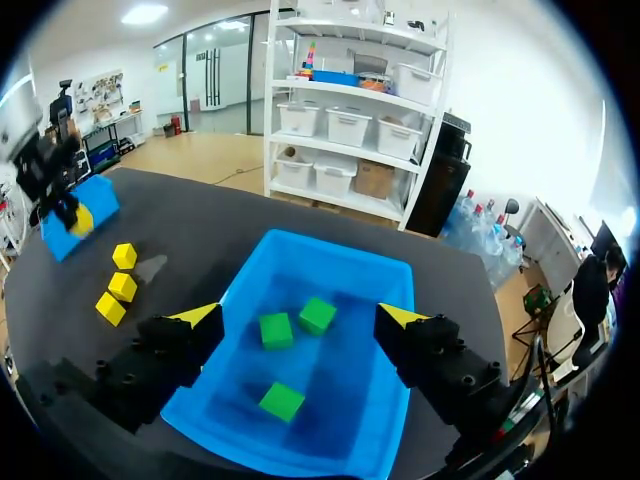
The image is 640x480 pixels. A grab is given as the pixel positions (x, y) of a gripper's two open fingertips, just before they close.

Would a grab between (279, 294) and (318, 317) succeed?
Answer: No

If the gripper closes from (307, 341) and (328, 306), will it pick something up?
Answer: Yes

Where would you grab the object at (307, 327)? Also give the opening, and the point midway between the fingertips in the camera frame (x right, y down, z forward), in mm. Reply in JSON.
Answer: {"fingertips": [[296, 310], [336, 333]], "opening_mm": 53, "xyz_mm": [10, 99, 222]}

